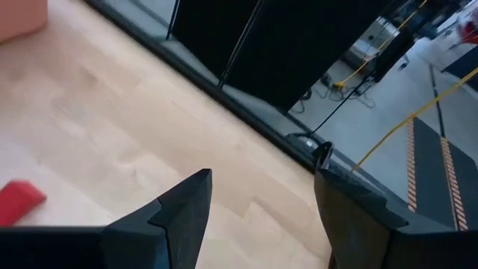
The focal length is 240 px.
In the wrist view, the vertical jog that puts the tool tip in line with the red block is 8.8 cm down.
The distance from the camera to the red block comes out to 24.3 cm.
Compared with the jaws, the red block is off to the left.
